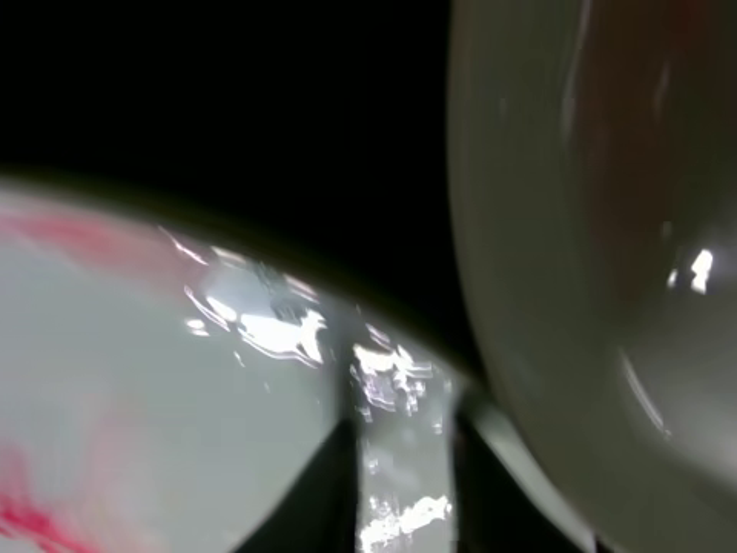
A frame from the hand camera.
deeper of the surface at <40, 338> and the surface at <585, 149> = surface at <40, 338>
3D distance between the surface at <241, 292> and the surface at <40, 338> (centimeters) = 4.6
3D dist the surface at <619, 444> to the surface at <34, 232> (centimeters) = 11.8
